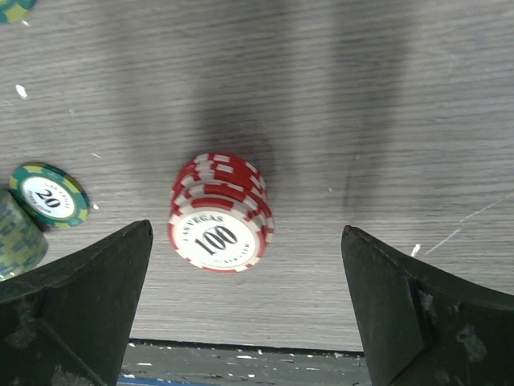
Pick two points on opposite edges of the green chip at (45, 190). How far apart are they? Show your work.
Actual span ≈ 3.9 cm
Endpoints: (20, 166), (79, 224)
Span in pixels = √((79 - 20)² + (224 - 166)²) = 83 px
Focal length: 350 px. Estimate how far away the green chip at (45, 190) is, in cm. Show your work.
Depth = focal length · actual span / span in pixels = 350 · 3.9 / 83 = 16.4 cm
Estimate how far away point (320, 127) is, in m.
0.132
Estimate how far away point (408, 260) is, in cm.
10.3
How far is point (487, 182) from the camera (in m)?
0.136
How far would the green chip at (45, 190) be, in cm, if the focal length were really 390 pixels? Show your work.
Depth = focal length · actual span / span in pixels = 390 · 3.9 / 83 = 18.3 cm
